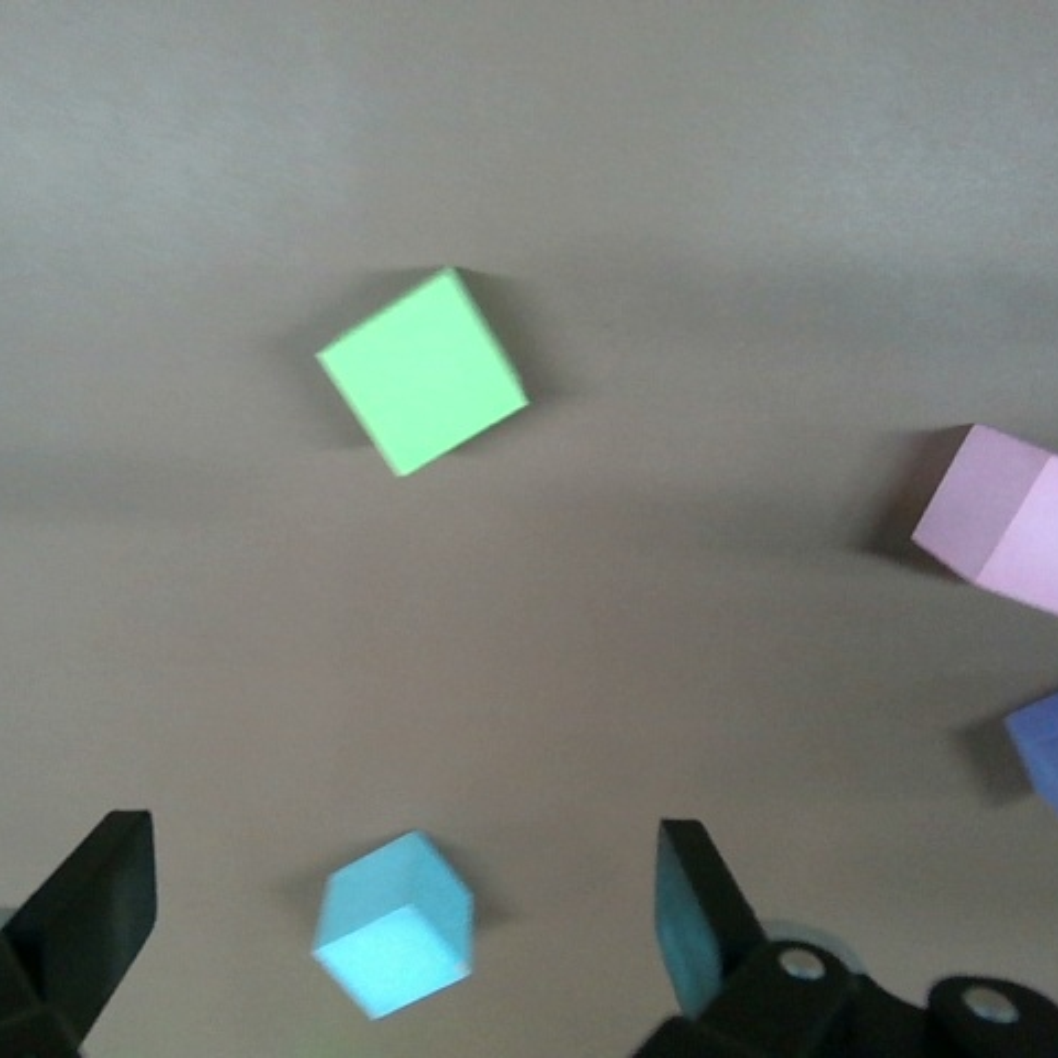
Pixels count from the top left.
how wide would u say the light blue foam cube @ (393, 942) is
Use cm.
9.0
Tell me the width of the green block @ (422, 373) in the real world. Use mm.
63
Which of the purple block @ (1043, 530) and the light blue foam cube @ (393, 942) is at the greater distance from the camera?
light blue foam cube
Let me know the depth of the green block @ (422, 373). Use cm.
34.4
